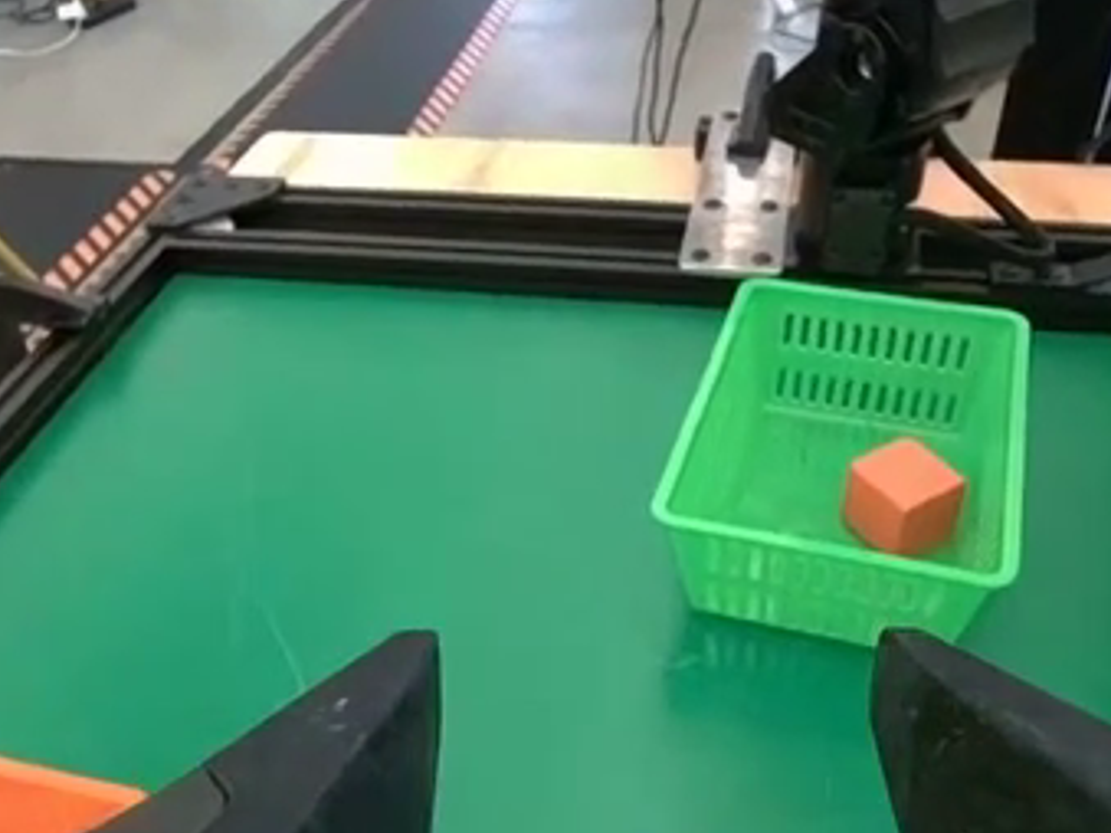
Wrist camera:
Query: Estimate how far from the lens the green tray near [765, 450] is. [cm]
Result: 44.0 centimeters
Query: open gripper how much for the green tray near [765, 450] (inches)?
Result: 4.5 inches
